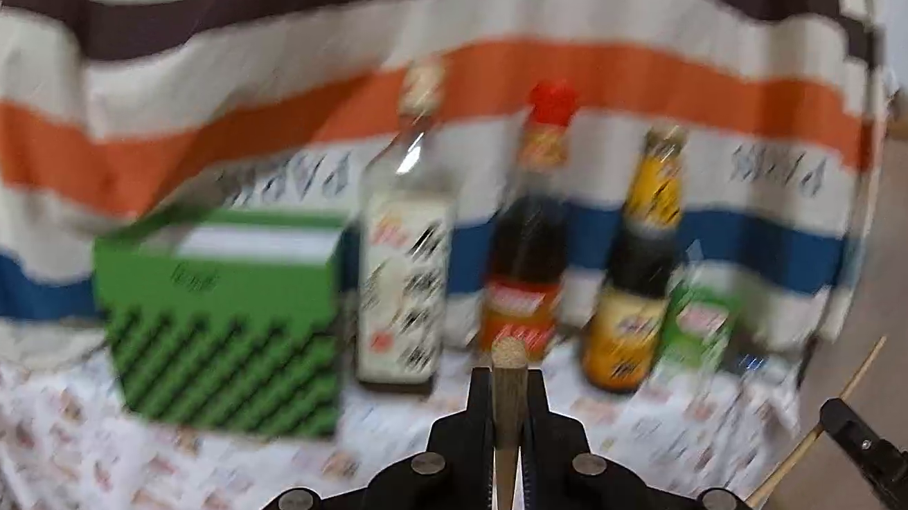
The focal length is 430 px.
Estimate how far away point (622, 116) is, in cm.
32.1
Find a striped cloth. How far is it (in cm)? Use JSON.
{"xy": [197, 7], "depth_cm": 19.9}
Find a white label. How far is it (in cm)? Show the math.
Position in the image: (404, 232)
Endpoints: (359, 287), (444, 291)
Span in pixels = sqrt((444 - 359)**2 + (291 - 287)**2) = 85 px
Real span ~ 6.1 cm
Depth = focal length * real span / span in pixels = 430 * 6.1 / 85 = 30.9 cm
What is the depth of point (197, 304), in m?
0.20
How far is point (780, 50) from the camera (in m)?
0.31
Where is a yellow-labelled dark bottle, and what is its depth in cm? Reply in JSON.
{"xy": [624, 335], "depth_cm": 35.3}
